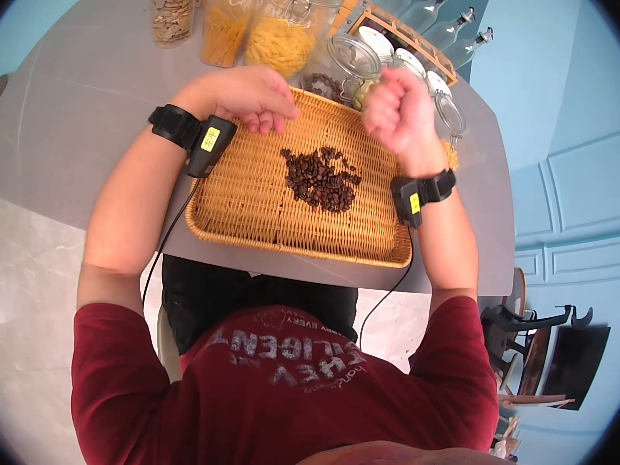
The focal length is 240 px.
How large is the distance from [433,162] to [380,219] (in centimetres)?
16.3

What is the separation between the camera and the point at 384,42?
0.40m

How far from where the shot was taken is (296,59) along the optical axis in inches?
11.82

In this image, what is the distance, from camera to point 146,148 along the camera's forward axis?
0.18 metres

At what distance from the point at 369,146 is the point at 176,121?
33.7 centimetres

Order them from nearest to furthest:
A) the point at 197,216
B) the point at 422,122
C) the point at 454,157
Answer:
the point at 422,122, the point at 197,216, the point at 454,157

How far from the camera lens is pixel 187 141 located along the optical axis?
21.3cm

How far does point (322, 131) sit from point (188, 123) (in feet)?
0.78

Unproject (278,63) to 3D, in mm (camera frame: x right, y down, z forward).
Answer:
(-47, -262, 300)

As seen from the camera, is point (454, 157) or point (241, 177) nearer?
point (241, 177)

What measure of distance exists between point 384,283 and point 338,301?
208mm

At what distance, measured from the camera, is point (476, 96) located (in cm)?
74.9

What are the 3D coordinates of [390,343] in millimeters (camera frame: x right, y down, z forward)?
(512, 698, 1325)

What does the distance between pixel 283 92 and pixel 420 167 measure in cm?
20.2

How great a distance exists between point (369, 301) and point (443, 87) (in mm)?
1195

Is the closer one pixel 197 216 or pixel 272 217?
pixel 197 216

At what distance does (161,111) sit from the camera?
185mm

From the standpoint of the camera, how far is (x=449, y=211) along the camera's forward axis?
0.28m

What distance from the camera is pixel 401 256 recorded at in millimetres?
397

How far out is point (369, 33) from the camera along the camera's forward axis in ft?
1.24

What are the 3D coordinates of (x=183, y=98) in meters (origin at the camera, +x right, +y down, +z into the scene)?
(-0.128, -0.137, 0.190)

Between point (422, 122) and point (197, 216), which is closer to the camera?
point (422, 122)

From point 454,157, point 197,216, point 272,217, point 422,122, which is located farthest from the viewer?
point 454,157
